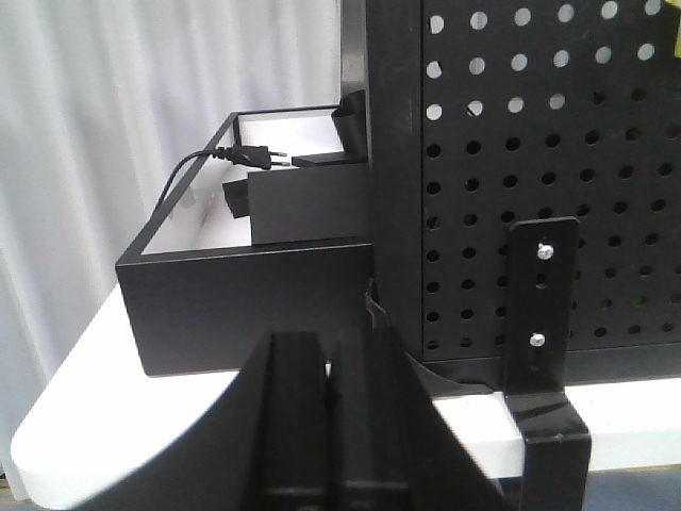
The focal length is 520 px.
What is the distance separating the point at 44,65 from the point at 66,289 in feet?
1.448

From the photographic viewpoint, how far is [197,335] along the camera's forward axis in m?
0.288

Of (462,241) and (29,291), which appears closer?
(462,241)

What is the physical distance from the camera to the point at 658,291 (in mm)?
243

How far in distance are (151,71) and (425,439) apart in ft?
3.027

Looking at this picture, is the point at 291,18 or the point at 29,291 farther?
the point at 29,291

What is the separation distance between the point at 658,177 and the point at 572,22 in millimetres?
76

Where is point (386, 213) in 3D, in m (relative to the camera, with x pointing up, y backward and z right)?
(0.009, -0.225, 0.026)

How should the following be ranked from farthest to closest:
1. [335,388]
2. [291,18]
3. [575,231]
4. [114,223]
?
[114,223] → [291,18] → [575,231] → [335,388]

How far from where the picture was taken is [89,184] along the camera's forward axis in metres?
0.959

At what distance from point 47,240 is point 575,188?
1.037 metres

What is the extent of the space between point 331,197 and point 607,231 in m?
0.130

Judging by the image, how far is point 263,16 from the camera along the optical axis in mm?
882

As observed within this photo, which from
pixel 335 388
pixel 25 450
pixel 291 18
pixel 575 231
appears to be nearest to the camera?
pixel 335 388

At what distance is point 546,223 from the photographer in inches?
8.86

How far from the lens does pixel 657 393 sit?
259mm

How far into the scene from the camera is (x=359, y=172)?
281 millimetres

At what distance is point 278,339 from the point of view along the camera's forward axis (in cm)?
10.9

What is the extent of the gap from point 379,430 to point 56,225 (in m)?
1.070

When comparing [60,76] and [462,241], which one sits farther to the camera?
[60,76]

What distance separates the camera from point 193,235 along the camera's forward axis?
40.5 centimetres

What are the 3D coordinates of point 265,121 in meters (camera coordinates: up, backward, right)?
(0.140, -0.653, -0.077)

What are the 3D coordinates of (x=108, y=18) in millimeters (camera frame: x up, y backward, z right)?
(360, -881, -366)
